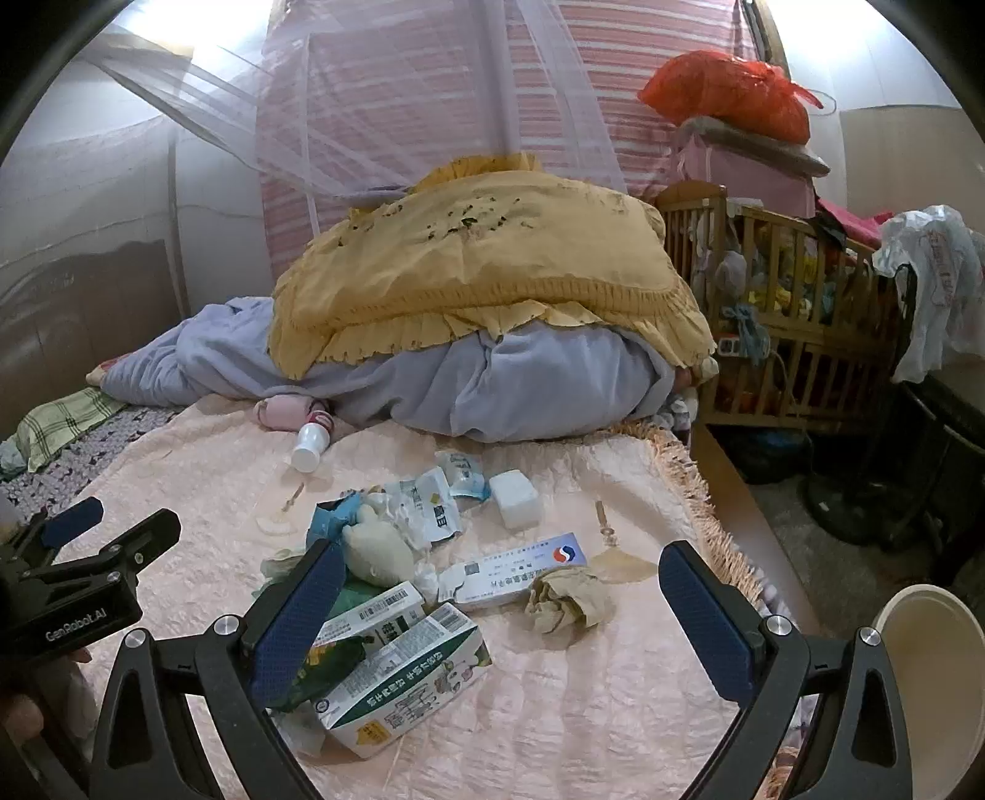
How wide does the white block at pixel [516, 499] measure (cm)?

Around 4.0 cm.

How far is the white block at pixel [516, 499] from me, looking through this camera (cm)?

Around 35.2 cm.

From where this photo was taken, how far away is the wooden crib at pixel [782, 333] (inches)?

Around 31.2 in.

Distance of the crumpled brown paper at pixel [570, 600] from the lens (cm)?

Around 24.6 cm.

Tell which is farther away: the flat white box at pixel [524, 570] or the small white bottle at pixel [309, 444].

The small white bottle.

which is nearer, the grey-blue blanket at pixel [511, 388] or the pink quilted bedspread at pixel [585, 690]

The pink quilted bedspread.

